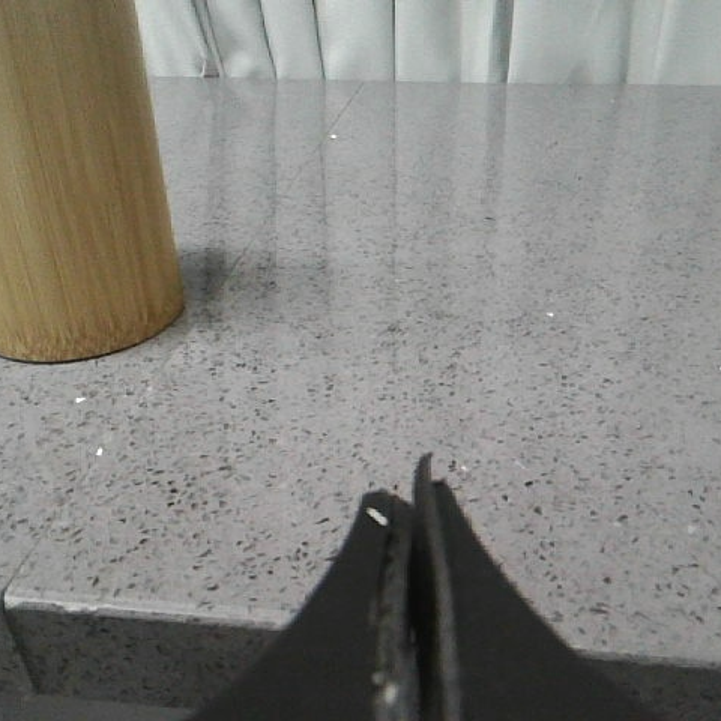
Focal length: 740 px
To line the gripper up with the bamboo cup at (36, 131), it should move 12.1 centimetres to the left and 5.0 centimetres up.
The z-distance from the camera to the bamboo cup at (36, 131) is 24.3 centimetres.
